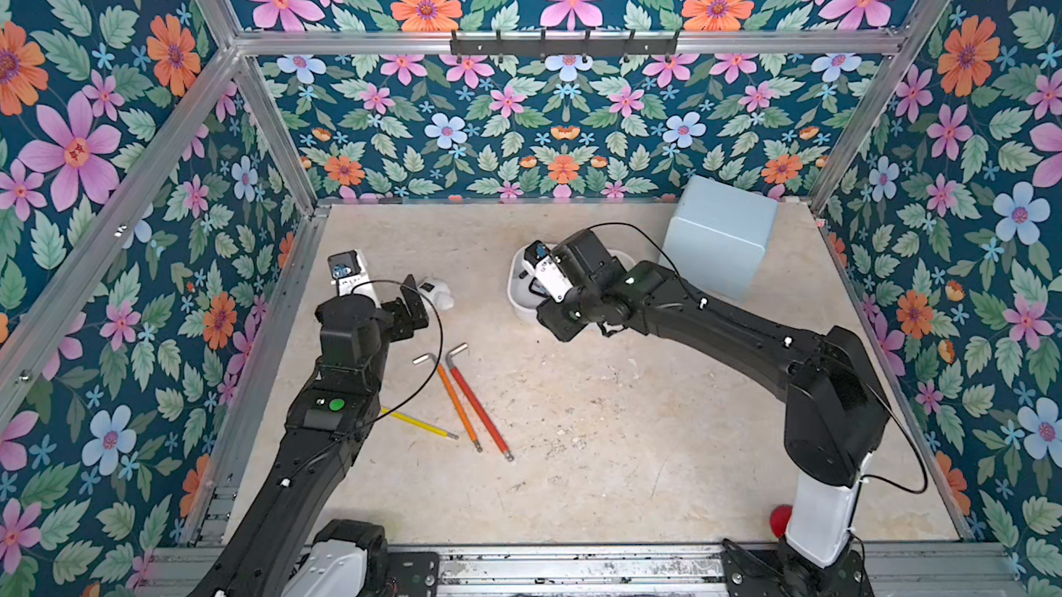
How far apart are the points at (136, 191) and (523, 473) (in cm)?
68.9
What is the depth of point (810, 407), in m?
0.47
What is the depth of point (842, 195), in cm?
117.7
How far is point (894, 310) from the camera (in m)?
1.00
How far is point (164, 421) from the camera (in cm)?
81.6
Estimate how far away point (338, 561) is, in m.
0.61
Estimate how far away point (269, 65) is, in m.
1.00
